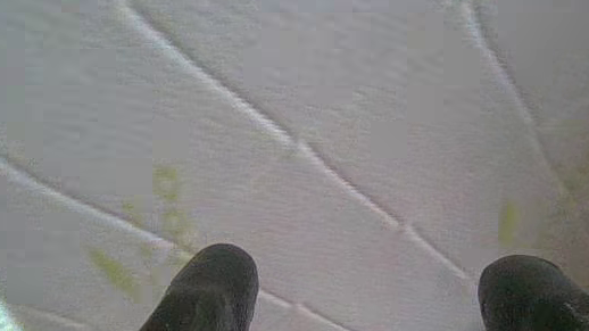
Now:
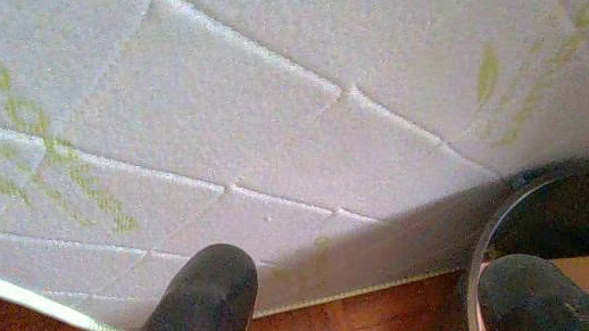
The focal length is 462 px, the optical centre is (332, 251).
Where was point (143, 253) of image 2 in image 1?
out of view
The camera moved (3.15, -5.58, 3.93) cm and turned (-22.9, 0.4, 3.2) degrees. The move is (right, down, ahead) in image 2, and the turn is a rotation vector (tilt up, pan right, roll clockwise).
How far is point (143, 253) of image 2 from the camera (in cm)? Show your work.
Same point in image 1: out of view, so can't triangulate
Depth ~ 35.2 cm
